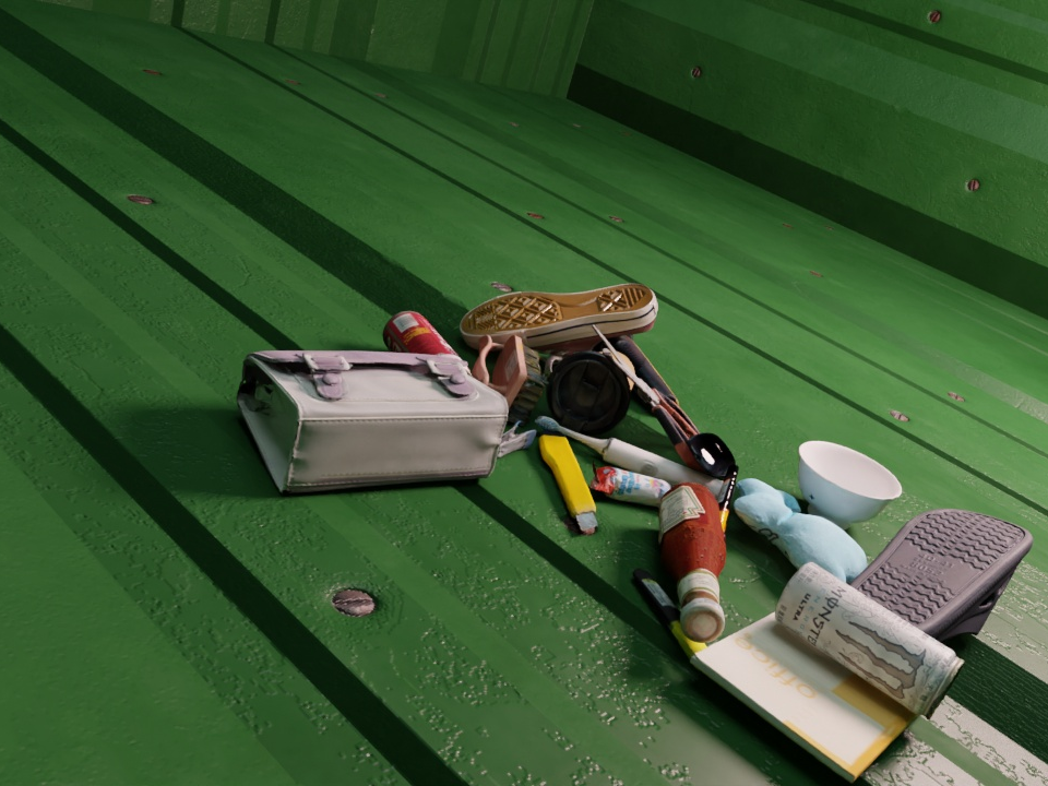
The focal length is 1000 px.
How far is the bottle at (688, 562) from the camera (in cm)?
85.9
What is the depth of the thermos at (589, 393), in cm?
112.4
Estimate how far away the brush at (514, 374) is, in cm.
109.9
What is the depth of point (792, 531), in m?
0.96
